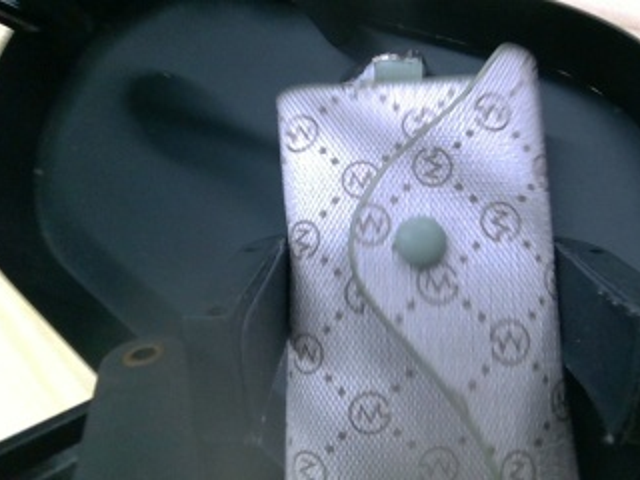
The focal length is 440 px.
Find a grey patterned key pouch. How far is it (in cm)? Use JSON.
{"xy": [425, 395], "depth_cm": 8.6}
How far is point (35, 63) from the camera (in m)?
0.207
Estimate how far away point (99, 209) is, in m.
0.194
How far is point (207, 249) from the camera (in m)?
0.165
